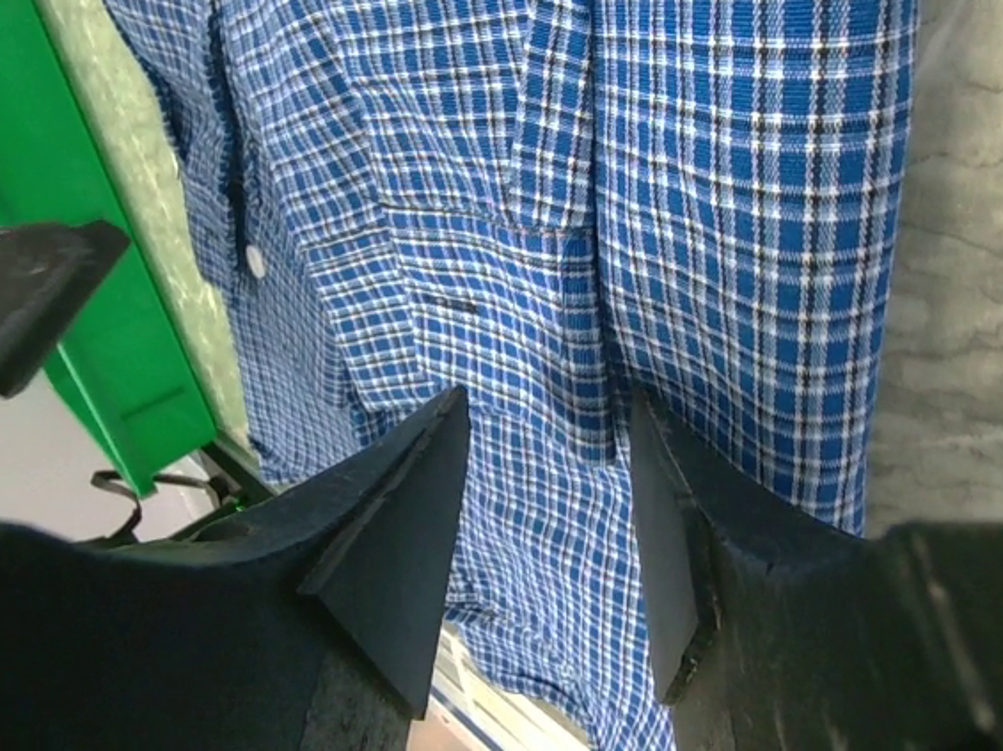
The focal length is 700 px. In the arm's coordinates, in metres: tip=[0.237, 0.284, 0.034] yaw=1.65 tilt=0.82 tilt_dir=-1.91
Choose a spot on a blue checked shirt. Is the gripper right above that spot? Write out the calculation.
Blue checked shirt: at (547, 155)
Spot straight below the gripper: (561, 398)
Error right in the image ≈ -0.003 m
Error up in the image ≈ 0.054 m
Image right, in the arm's axes = (cos(yaw), sin(yaw)) = (cos(1.65), sin(1.65)) = (-0.079, 0.997)
Image up, in the arm's axes = (-sin(yaw), cos(yaw)) = (-0.997, -0.079)
Move = error right × image right + error up × image up = -0.003 × (-0.079, 0.997) + 0.054 × (-0.997, -0.079) = (-0.054, -0.007) m
New position = tip + move = (0.237, 0.284) + (-0.054, -0.007) = (0.183, 0.277) m
Length of the move = √((-0.054)² + (-0.007)²) = 0.054 m
Lined up (within 0.02 m)? 0.054 ≥ 0.02, so no
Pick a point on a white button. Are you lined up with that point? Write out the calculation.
White button: at (256, 261)
Spot straight below the gripper: (561, 398)
Error right in the image ≈ -0.162 m
Error up in the image ≈ -0.025 m, after correcting for the viewing angle (in raw pixels, the point is above the landing spot)
Image right, in the arm's axes = (cos(yaw), sin(yaw)) = (cos(1.65), sin(1.65)) = (-0.079, 0.997)
Image up, in the arm's axes = (-sin(yaw), cos(yaw)) = (-0.997, -0.079)
Move = error right × image right + error up × image up = -0.162 × (-0.079, 0.997) + (-0.025) × (-0.997, -0.079) = (0.038, -0.160) m
New position = tip + move = (0.237, 0.284) + (0.038, -0.160) = (0.275, 0.124) m
Length of the move = √(0.038² + (-0.160)²) = 0.164 m
Lined up (within 0.02 m)? 0.164 ≥ 0.02, so no
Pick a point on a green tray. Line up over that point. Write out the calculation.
Green tray: at (121, 370)
Spot straight below the gripper: (561, 398)
Error right in the image ≈ -0.355 m
Error up in the image ≈ -0.159 m, after correcting for the viewing angle (in raw pixels, the point is above the landing spot)
Image right, in the arm's axes = (cos(yaw), sin(yaw)) = (cos(1.65), sin(1.65)) = (-0.079, 0.997)
Image up, in the arm's axes = (-sin(yaw), cos(yaw)) = (-0.997, -0.079)
Move = error right × image right + error up × image up = -0.355 × (-0.079, 0.997) + (-0.159) × (-0.997, -0.079) = (0.187, -0.341) m
New position = tip + move = (0.237, 0.284) + (0.187, -0.341) = (0.424, -0.057) m
Length of the move = √(0.187² + (-0.341)²) = 0.389 m
Lined up before the move (within 0.02 m)? 0.389 ≥ 0.02, so no
